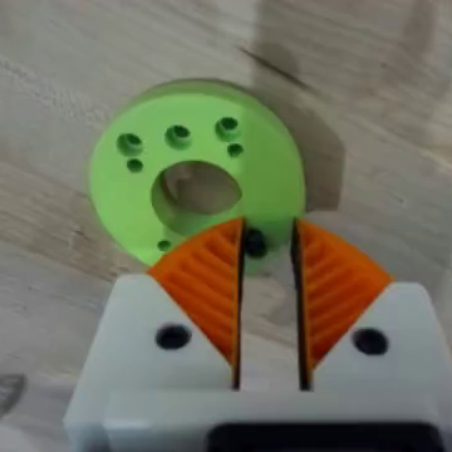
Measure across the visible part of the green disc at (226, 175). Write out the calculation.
Actual size ≈ 9.1 cm
Endpoints: (91, 168), (303, 179)
Size in the image = √((303 - 91)² + (179 - 168)²) = 212 px
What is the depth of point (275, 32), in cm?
17.3
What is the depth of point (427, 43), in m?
0.175
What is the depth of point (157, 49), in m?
0.177
